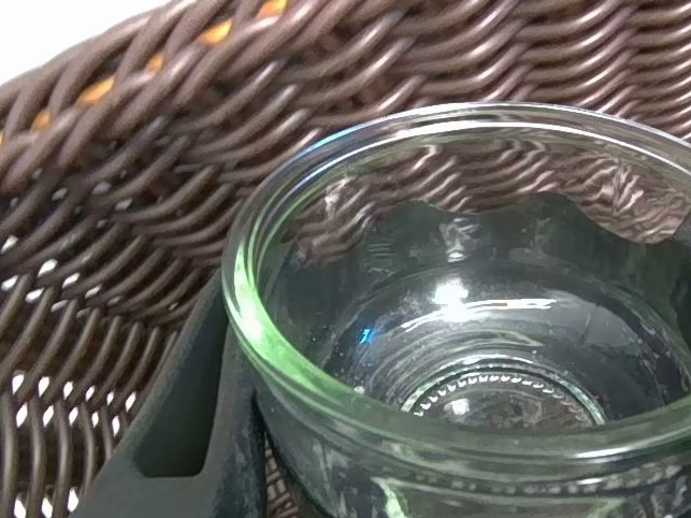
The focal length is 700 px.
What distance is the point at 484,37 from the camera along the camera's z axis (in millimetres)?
115

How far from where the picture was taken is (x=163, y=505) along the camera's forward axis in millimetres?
78

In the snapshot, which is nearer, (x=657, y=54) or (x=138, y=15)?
(x=138, y=15)

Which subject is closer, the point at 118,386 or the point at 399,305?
the point at 399,305

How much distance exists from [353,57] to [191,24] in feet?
0.078

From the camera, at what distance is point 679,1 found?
0.392 ft

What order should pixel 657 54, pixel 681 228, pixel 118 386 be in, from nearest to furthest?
pixel 681 228, pixel 657 54, pixel 118 386

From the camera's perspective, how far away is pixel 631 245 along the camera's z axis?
118 millimetres

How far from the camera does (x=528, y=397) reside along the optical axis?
4.97 inches

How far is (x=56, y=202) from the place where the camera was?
124mm

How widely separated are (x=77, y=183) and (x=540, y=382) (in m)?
0.088

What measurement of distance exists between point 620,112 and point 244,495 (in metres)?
0.109

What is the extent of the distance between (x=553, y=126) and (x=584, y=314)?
0.119 feet

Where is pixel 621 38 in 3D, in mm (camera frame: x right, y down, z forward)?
(51, -41, 124)

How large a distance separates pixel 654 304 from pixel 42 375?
0.390ft

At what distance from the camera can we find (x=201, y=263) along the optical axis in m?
0.150

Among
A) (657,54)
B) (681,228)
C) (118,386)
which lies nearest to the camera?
(681,228)

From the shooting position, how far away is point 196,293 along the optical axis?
160mm

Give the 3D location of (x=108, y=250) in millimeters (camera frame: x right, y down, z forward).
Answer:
(-44, -1, 138)

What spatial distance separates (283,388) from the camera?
3.36 inches

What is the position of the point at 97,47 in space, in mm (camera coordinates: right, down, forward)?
(-36, -31, 110)

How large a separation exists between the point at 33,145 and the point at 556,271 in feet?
0.293

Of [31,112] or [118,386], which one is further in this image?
[118,386]
